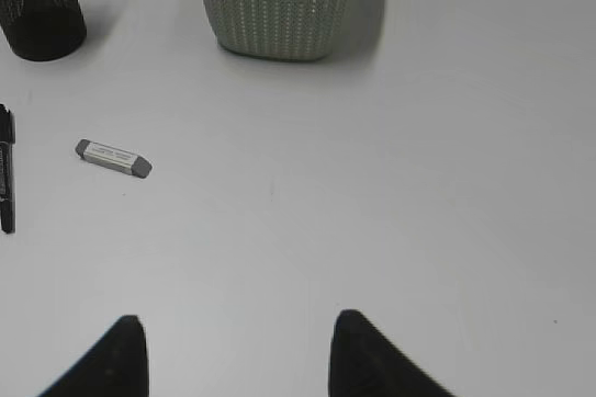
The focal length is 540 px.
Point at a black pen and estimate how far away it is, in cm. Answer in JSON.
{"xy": [1, 115], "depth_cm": 48.4}
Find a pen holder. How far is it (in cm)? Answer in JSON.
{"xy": [43, 30], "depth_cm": 51.1}
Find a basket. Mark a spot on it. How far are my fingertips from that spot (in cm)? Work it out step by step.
Where the fingertips would meet: pixel (241, 356), depth: about 12.1 cm
Basket: pixel (282, 30), depth: about 48.7 cm
Forward = object depth - fingertip depth = 48.7 - 12.1 = 36.6 cm
Right of the fingertips: about 3.3 cm
Down from the fingertips: about -21.7 cm
Distance = sqrt(forward^2 + right^2 + down^2) = sqrt(36.6^2 + 3.3^2 + (-21.7)^2) = 42.7 cm
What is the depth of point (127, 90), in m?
0.510
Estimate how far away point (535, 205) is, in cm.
42.7
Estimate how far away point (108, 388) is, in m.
0.088
